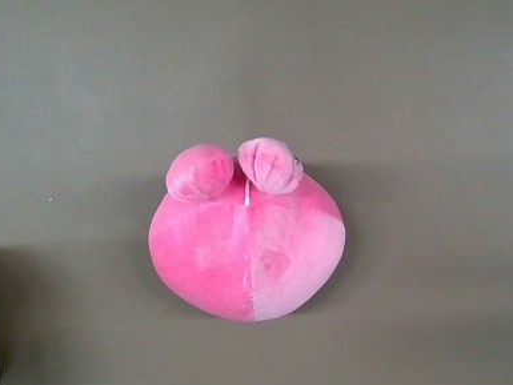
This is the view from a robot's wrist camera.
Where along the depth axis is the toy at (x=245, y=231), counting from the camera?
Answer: I'd say 0.442 m.
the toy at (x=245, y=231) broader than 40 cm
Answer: no
